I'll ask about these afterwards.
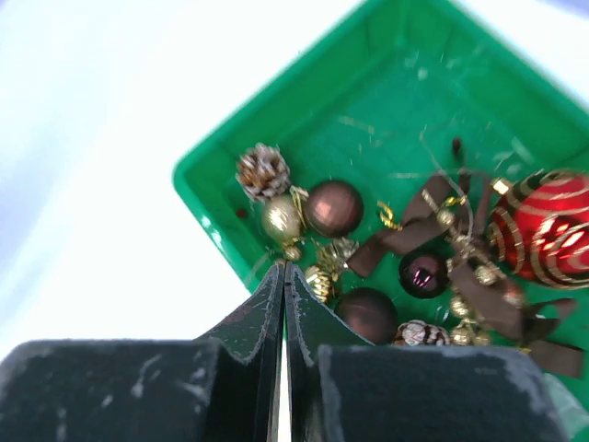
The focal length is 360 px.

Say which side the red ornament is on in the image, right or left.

Right.

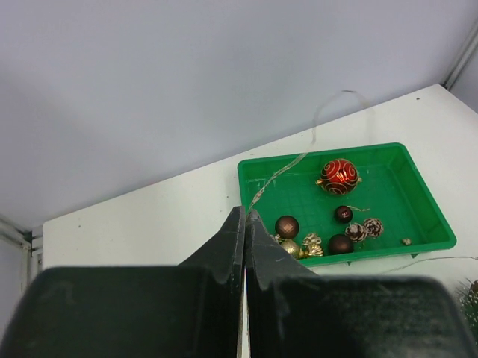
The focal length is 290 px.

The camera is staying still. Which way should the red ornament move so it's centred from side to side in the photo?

Left.

